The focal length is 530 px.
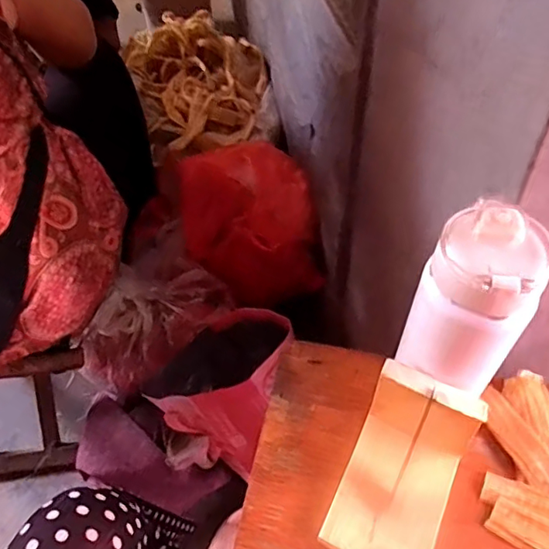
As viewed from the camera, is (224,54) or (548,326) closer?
(548,326)

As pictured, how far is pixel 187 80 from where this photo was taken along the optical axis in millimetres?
1057

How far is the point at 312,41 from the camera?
68.4 cm

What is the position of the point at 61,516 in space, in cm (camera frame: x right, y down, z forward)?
(-14.8, 16.8, 36.9)

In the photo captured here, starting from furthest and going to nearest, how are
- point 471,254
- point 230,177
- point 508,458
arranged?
point 230,177 → point 508,458 → point 471,254

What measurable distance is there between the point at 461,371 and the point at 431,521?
0.374 ft

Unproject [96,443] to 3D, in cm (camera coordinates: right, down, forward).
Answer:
(-26.1, 24.7, 77.5)

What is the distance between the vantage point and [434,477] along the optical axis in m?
0.404

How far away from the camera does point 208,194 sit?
91.2 centimetres

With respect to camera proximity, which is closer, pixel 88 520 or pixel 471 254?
pixel 471 254

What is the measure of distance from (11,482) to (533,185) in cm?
83.4

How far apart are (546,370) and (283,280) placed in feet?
1.504

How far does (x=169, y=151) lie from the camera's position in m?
0.943

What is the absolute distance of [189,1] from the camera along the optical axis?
60.35 inches

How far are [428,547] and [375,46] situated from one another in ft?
1.425

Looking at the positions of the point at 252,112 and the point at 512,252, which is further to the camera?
the point at 252,112

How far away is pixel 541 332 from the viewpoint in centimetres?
48.2

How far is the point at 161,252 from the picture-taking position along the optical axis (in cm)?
96.9

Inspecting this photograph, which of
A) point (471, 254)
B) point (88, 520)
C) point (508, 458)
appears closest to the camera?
point (471, 254)

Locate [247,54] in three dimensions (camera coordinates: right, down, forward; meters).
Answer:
(-0.059, -0.481, 1.158)

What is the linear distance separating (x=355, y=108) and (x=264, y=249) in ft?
1.131

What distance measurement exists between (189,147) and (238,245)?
204 mm

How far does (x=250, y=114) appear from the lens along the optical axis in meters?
1.059
